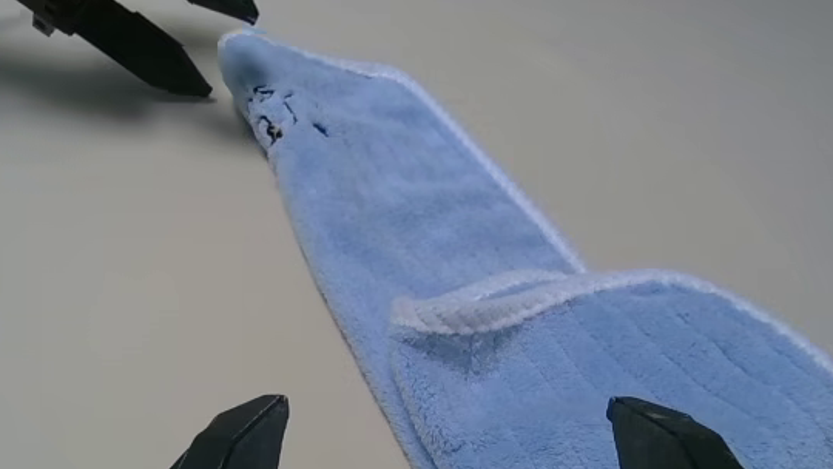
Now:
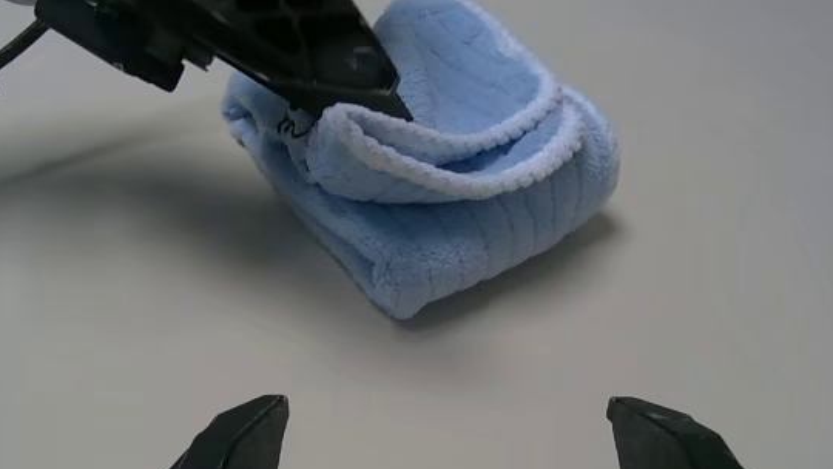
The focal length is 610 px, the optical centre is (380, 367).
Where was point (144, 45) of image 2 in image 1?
moved
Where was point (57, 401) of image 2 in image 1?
[11, 461]
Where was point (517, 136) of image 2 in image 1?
moved
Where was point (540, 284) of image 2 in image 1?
hidden
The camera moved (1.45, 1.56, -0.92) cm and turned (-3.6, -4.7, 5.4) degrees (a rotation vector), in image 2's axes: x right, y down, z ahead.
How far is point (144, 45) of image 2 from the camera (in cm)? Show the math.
Same point in image 1: it moved, so can't triangulate
Depth ≈ 20.7 cm
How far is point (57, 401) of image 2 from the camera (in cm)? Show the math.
Same point in image 1: (11, 461)
Lens distortion: small
Without the rotation = (11, 461) rotated by (3.6, 4.7, -5.4) degrees = (87, 449)
Disparity in y = 449 - 401 = 48 px
Pixels from centre = 449 - 367 = 82 px
Depth = (focal length × move down - pixels from centre × move ahead) / disparity = (610 × 1.56 - 82 × (-0.92)) / 48 = (951.6 - (-75.44)) / 48 = 1027.04 / 48 = 21.4 cm
